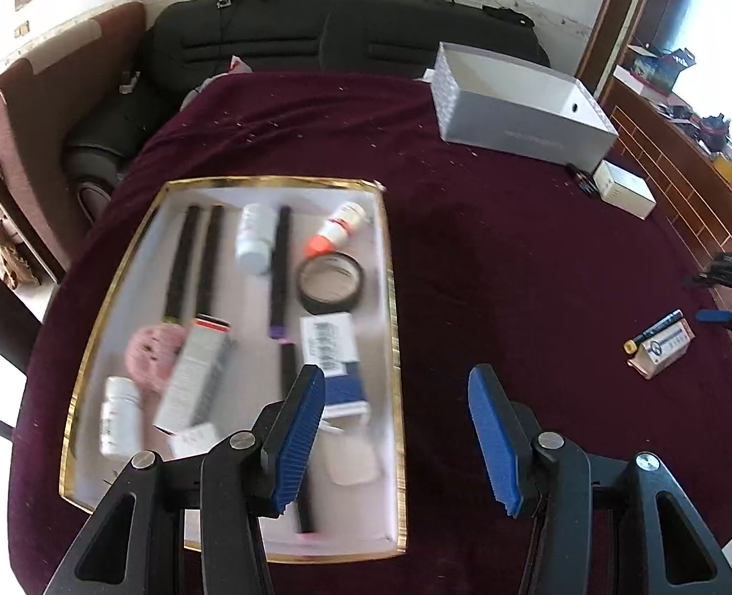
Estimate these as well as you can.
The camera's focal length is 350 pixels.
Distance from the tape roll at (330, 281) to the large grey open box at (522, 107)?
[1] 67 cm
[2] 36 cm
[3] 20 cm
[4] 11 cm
[2]
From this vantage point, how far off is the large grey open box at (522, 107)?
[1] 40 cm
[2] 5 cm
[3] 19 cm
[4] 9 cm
[1]
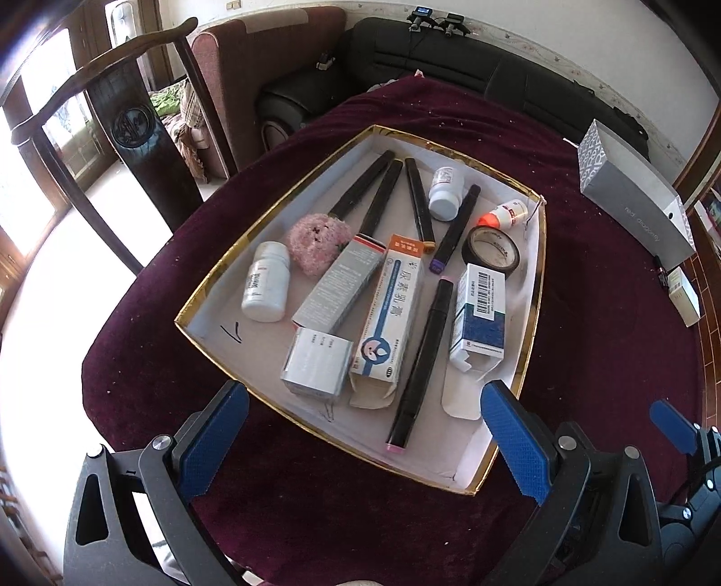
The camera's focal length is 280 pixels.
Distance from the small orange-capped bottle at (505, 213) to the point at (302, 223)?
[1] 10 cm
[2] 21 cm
[2]
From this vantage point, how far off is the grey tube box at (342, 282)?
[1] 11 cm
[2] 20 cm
[2]
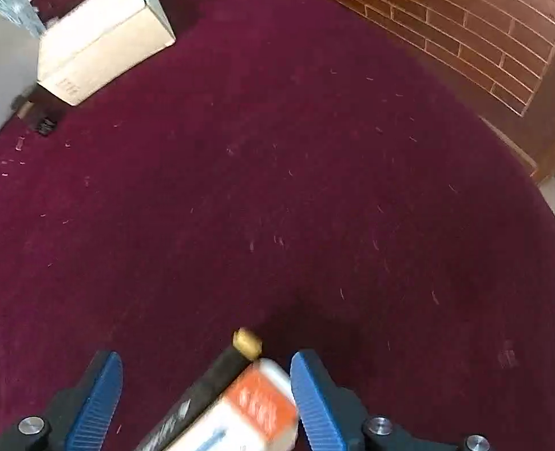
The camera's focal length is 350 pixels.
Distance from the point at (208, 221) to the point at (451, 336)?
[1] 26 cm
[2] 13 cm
[2]
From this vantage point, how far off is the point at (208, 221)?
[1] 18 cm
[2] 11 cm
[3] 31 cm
[1]
